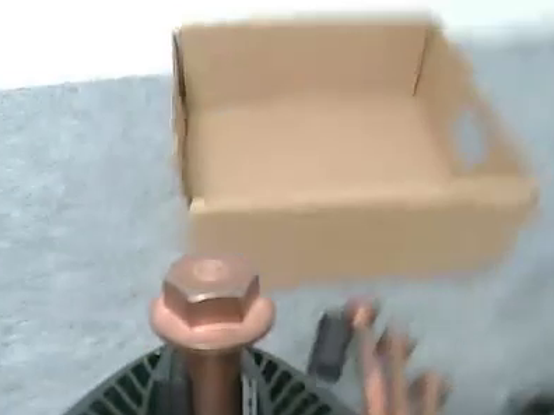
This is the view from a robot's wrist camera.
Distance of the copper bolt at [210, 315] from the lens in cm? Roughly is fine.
~11 cm.

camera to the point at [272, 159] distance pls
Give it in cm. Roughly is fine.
~45 cm.

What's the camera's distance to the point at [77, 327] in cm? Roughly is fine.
~34 cm.

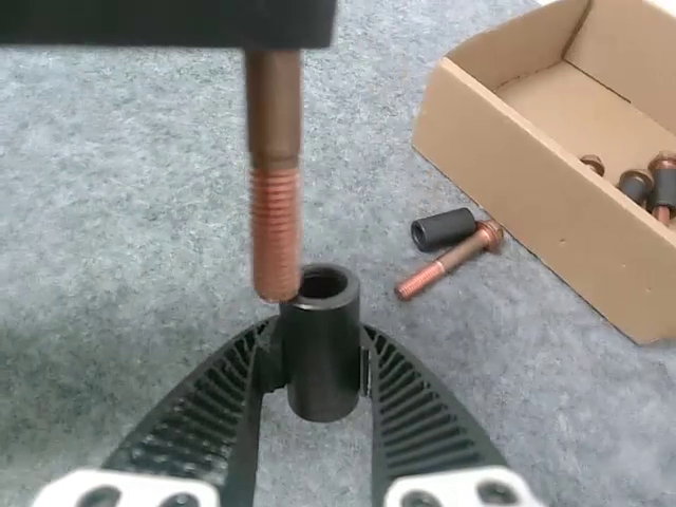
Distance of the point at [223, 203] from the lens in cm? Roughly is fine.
~28 cm.

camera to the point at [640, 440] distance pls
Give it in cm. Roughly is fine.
~24 cm.

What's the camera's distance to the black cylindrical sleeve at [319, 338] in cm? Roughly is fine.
~11 cm.

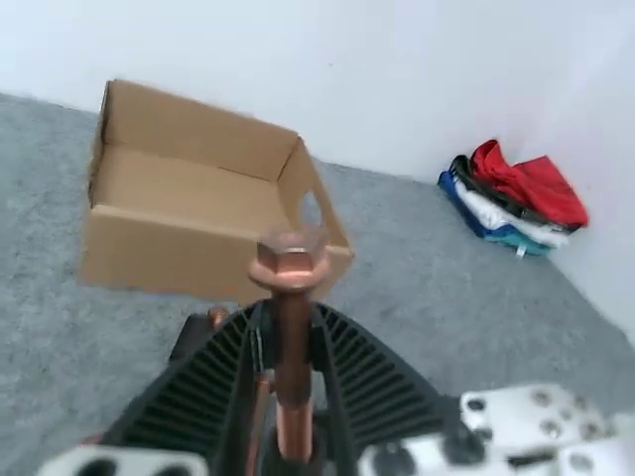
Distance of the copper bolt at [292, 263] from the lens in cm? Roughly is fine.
~11 cm.

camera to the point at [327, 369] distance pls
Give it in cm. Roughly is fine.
~10 cm.

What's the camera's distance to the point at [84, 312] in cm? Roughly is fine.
~29 cm.

